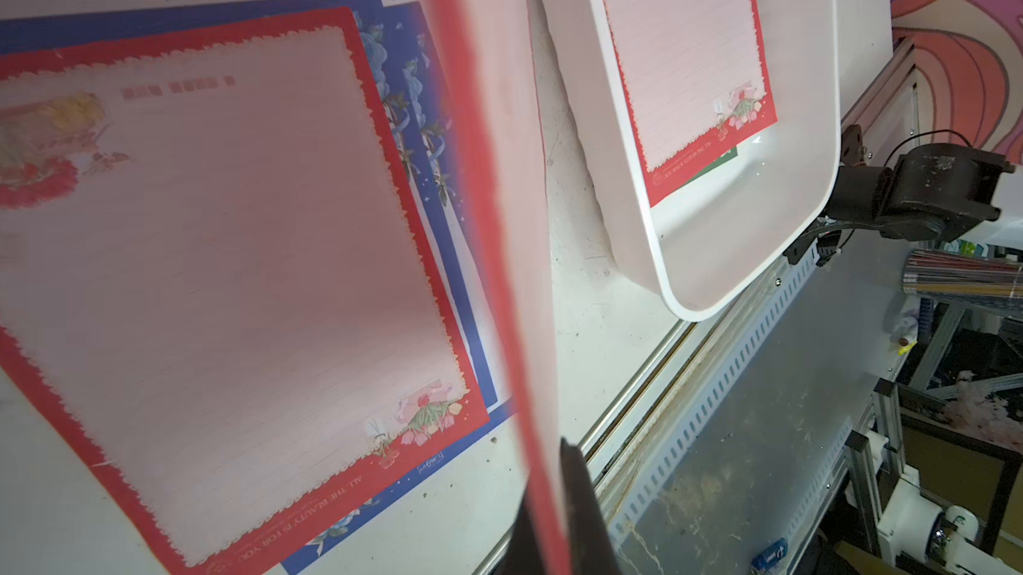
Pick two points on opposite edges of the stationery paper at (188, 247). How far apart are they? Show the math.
Actual span ≈ 24.9 cm
Edges: (120, 40), (289, 554)
Span in the image = √((289 - 120)² + (554 - 40)²) = 541 px
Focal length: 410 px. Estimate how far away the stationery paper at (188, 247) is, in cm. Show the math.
Distance from the camera = focal length · actual span / span in the image = 410 · 24.9 / 541 = 18.9 cm
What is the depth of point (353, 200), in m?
0.217
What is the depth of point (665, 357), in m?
0.394
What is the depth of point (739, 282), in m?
0.313
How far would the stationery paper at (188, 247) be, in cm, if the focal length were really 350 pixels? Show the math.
Distance from the camera = focal length · actual span / span in the image = 350 · 24.9 / 541 = 16.1 cm
